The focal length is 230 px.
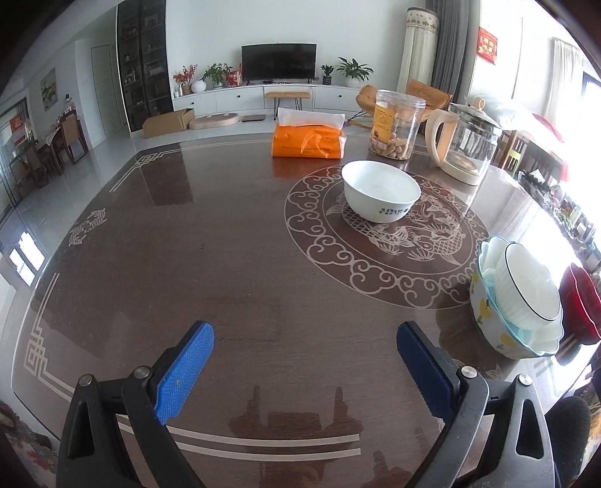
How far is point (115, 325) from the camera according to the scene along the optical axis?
0.606ft

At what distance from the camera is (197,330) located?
97 mm

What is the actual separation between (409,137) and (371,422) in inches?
20.68

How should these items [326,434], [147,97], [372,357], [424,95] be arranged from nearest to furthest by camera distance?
[326,434] → [372,357] → [424,95] → [147,97]

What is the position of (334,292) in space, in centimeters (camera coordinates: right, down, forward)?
(3.0, 3.5, 23.4)

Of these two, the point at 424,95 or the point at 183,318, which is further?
the point at 424,95

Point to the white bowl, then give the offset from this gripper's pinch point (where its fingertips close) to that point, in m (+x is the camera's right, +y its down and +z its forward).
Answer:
[381, 190], offset (0.117, -0.136, 0.193)

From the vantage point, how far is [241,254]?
0.262 m

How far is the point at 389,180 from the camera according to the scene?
12.53 inches

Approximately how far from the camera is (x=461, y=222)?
1.079 feet

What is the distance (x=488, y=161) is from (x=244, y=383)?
650mm

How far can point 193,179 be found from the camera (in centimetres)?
37.5

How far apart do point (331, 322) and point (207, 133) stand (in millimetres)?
2425

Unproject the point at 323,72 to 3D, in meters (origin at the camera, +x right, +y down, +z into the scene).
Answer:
(0.219, -2.160, 2.037)

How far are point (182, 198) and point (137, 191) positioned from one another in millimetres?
137

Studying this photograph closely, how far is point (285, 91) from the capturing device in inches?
82.50

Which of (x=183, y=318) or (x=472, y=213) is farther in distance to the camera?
(x=472, y=213)

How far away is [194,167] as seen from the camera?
40.9 centimetres
